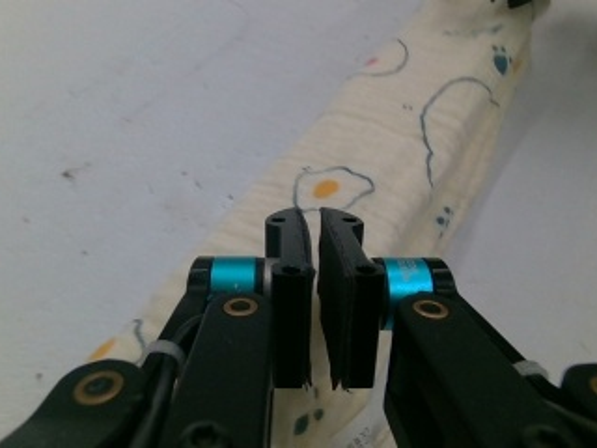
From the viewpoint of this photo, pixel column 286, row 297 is 7.9 cm away.
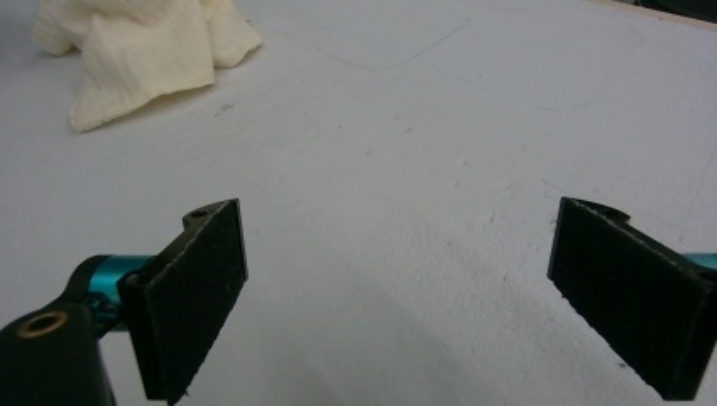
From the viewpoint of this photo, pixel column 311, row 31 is 33.1 cm away.
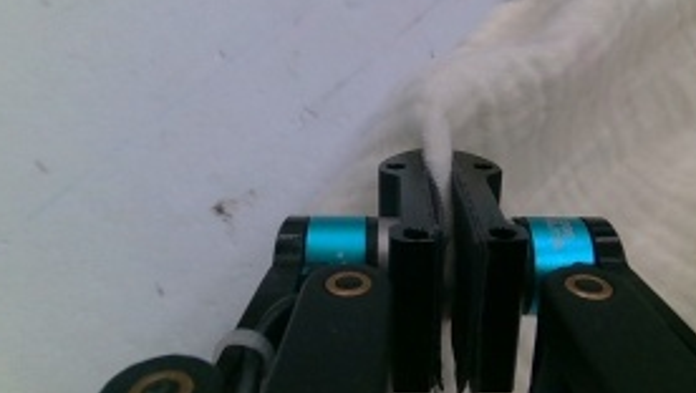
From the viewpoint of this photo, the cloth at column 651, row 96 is 15.9 cm away.
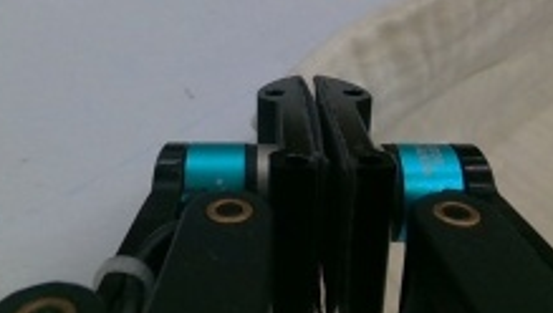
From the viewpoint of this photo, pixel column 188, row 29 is 21.5 cm away.
